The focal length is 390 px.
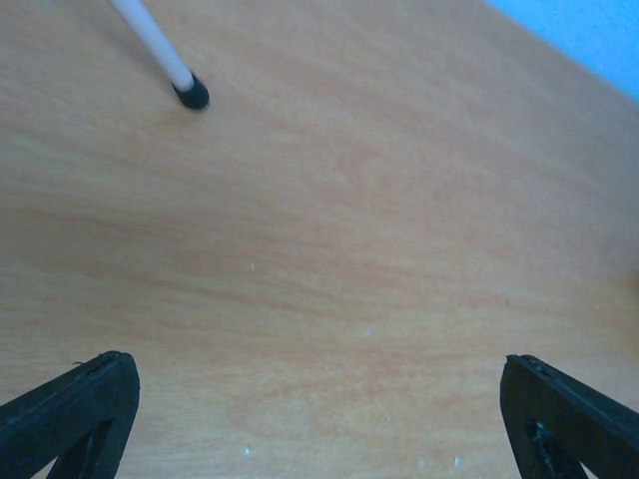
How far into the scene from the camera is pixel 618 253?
1.704ft

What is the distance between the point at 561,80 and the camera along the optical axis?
2.005 feet

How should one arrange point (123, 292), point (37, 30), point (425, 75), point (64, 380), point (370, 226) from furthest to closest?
1. point (425, 75)
2. point (370, 226)
3. point (37, 30)
4. point (123, 292)
5. point (64, 380)

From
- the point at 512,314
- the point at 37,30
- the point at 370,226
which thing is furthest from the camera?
the point at 512,314

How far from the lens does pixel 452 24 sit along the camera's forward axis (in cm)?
49.9

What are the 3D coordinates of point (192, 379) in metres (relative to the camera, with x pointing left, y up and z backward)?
(0.072, -0.083, -0.224)

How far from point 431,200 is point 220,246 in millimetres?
212

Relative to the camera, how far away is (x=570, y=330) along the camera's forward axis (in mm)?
415

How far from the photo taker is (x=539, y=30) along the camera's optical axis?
24.22 inches

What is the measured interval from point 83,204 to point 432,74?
0.38m

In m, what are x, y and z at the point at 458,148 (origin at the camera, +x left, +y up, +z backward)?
(-0.154, 0.095, -0.420)

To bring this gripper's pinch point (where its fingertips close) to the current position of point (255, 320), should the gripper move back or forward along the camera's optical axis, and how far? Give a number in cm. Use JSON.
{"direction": "forward", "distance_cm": 15.8}

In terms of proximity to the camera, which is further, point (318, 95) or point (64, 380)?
point (318, 95)

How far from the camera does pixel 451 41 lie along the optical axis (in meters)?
0.48

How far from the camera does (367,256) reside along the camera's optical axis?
31.4 cm

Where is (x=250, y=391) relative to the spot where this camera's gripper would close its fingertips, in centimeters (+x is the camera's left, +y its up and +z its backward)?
(4.1, -6.1, -14.2)

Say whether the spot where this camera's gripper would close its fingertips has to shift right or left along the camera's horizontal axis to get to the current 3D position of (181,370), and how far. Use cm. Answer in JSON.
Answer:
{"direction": "left", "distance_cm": 7.8}

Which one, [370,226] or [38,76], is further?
[370,226]

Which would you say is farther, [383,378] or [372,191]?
[372,191]

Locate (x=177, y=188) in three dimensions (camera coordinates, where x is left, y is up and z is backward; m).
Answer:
(0.091, 0.032, -0.256)

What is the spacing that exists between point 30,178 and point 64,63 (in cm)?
8.2

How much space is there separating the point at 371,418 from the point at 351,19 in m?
0.37

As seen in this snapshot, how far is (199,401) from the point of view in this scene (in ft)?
0.73

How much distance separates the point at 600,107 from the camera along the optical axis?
65.3 centimetres

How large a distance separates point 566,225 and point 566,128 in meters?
0.18

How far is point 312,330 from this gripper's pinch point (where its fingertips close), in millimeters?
178

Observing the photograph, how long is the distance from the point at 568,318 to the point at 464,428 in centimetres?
20.3
